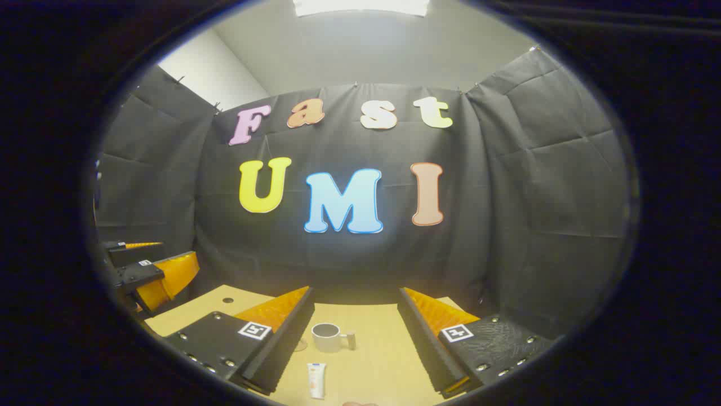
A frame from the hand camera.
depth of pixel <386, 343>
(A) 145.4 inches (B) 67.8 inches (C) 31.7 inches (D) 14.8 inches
D

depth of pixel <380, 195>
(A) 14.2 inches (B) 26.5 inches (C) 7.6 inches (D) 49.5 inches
B

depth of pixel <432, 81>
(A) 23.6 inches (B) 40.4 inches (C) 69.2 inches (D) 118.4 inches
B

